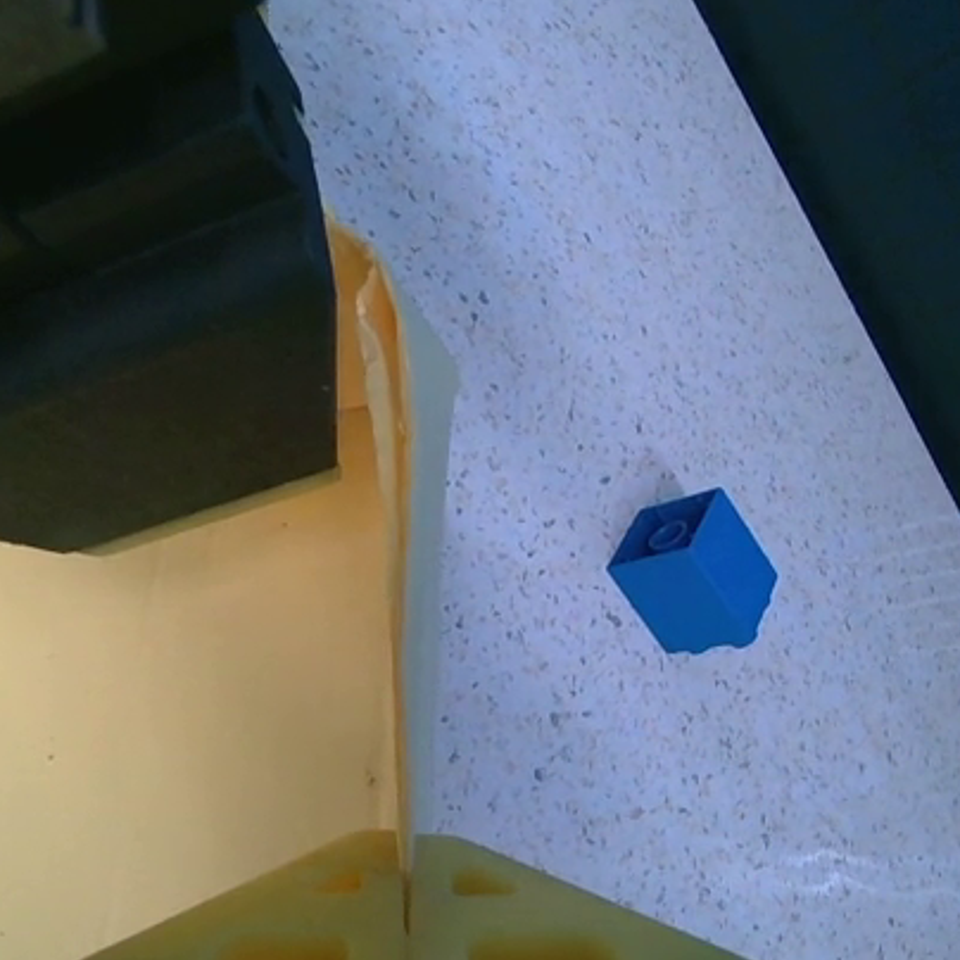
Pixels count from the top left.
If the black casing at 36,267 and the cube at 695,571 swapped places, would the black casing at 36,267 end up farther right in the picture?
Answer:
Yes
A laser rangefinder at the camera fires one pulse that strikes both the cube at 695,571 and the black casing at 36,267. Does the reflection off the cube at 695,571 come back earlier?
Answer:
No
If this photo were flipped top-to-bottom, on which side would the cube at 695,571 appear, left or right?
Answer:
Right
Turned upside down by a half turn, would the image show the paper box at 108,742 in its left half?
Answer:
No
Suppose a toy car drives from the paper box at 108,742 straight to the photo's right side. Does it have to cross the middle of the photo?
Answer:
Yes
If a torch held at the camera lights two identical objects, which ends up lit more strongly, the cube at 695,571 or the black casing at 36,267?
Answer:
The black casing
